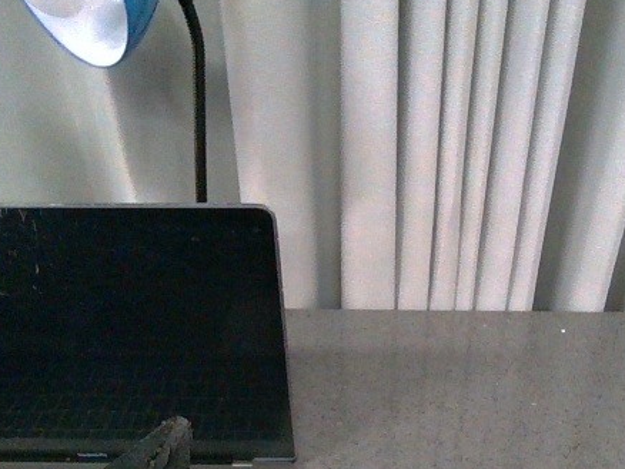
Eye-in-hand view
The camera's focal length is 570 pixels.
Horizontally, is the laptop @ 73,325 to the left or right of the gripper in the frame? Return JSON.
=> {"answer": "left"}
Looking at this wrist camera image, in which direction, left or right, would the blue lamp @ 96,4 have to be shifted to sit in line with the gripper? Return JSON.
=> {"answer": "right"}
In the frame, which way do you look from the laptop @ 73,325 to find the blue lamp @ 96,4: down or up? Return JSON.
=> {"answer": "up"}
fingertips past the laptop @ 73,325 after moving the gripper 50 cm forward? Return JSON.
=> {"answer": true}
